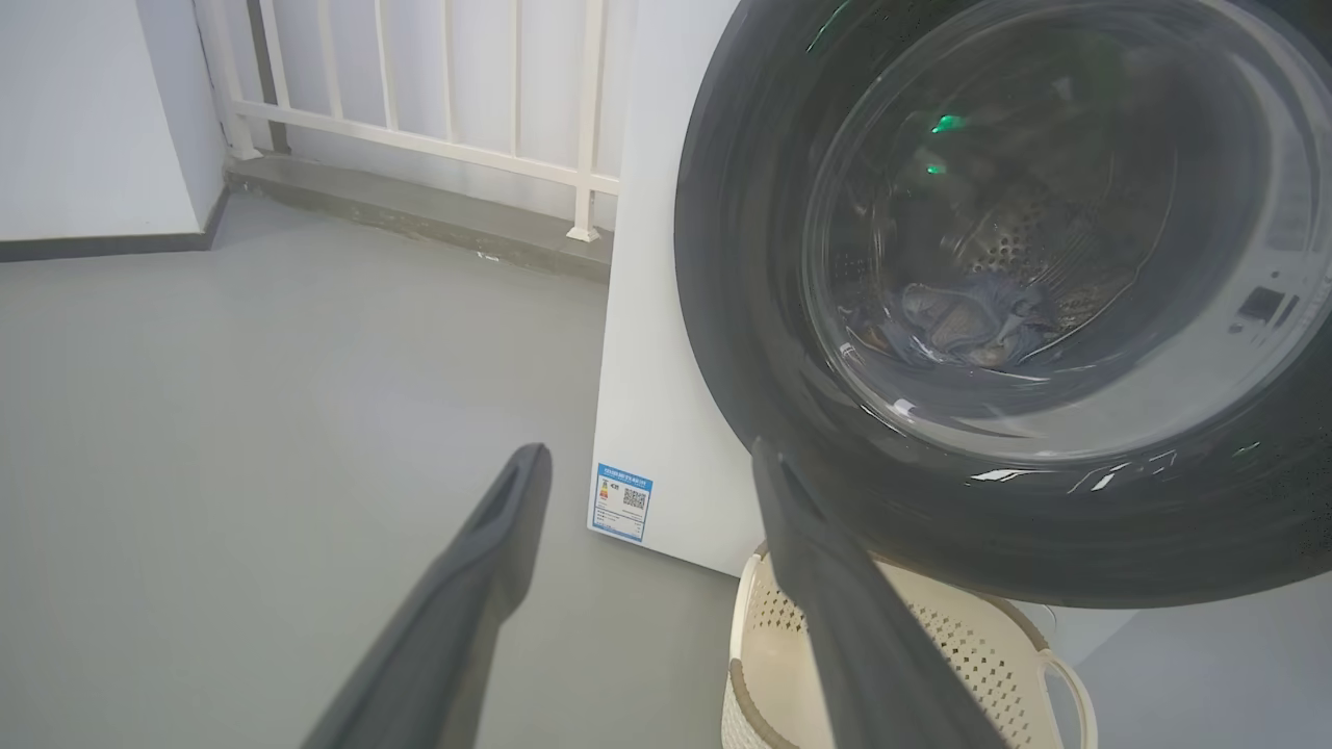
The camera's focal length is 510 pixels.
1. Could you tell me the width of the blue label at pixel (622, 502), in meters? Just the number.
0.068
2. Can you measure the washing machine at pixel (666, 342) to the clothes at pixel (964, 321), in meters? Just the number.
0.302
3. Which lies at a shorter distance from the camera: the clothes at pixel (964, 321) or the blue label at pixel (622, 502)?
clothes
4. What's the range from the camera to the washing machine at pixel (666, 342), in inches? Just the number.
18.8
